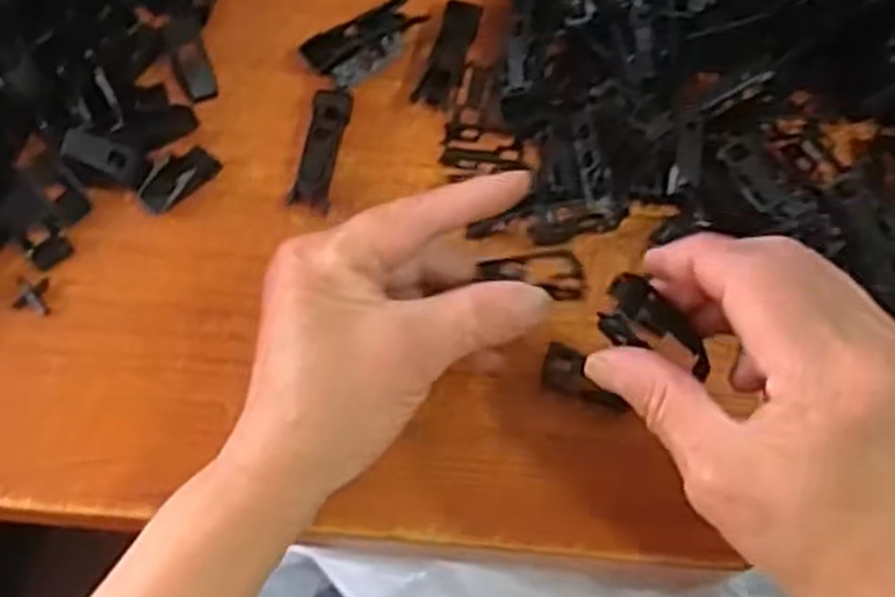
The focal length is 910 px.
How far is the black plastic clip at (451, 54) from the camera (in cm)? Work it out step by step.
Opposite edges: (469, 2), (430, 107)
Physical size ~ 5.6 cm
Apparent size = sqrt((469 - 430)**2 + (107 - 2)**2) = 112 px
Depth = focal length * physical size / apparent size = 910 * 5.6 / 112 = 45.5 cm
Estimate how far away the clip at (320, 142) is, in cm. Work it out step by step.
Opposite edges: (337, 89), (306, 208)
Physical size ~ 5.8 cm
Apparent size = sqrt((337 - 306)**2 + (208 - 89)**2) = 123 px
Depth = focal length * physical size / apparent size = 910 * 5.8 / 123 = 42.9 cm
